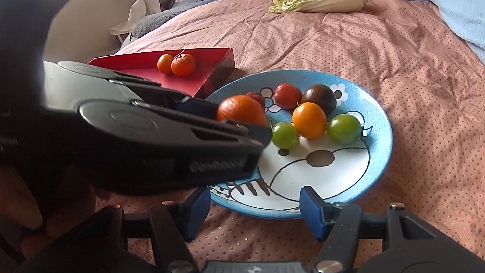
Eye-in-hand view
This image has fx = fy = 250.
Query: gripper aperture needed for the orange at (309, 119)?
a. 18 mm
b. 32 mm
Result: b
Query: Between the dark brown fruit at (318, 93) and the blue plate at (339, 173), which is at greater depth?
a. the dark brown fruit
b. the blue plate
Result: a
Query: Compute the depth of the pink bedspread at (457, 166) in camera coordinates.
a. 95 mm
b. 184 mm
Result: b
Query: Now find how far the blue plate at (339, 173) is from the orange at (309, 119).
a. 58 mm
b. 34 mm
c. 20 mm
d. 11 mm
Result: a
